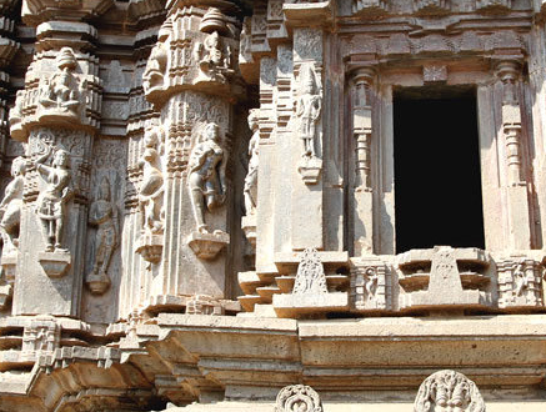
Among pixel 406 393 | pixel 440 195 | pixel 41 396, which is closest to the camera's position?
pixel 406 393

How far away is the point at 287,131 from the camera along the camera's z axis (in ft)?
28.7

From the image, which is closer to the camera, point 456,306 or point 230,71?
point 456,306

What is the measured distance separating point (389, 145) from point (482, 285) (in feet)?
5.20

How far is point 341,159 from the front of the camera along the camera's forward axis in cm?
867

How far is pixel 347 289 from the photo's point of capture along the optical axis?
808 centimetres

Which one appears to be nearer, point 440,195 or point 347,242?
point 347,242

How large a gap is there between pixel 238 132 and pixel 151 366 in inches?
121

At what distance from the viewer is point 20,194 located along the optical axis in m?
11.0

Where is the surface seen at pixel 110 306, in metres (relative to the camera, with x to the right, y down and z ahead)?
(-1.68, 1.04, 10.63)

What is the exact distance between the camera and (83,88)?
1104 cm

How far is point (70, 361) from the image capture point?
8324 millimetres

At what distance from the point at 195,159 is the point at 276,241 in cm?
176

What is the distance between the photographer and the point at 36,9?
11.4 m

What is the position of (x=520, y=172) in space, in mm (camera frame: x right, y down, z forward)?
(2094, -281, 8510)

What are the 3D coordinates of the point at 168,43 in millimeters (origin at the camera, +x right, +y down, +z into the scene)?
(-1057, -1650, 10330)

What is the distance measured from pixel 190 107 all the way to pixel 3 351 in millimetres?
3075

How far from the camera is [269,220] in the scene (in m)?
8.79

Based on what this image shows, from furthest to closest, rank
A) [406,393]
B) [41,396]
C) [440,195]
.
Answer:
[440,195]
[41,396]
[406,393]

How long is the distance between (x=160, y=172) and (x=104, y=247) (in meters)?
1.17

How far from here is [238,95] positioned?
402 inches

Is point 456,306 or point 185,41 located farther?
point 185,41

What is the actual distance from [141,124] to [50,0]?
1814 millimetres
